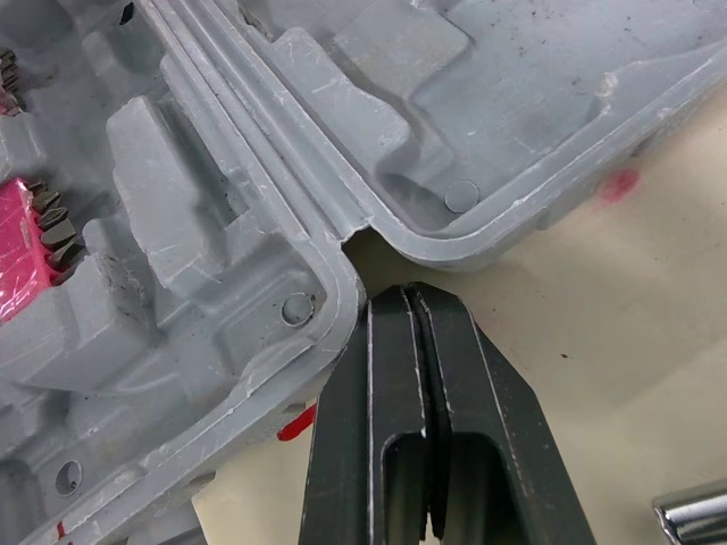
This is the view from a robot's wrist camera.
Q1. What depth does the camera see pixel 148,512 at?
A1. 91 mm

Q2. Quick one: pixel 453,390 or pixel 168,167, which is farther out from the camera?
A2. pixel 168,167

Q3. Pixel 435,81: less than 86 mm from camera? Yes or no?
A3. no

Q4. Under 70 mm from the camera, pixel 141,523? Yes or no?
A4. no

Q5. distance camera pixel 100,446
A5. 112 mm

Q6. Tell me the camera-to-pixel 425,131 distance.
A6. 107 mm

